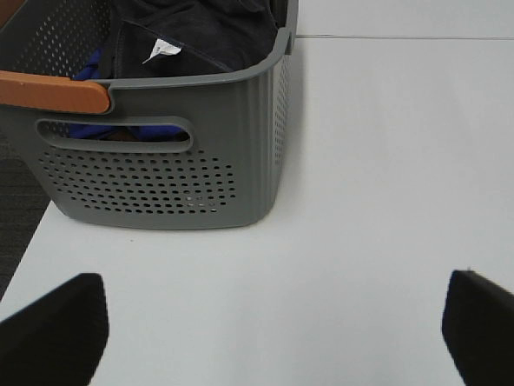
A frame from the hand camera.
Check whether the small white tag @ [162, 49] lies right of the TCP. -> No
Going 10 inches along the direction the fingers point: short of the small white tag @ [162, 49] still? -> Yes
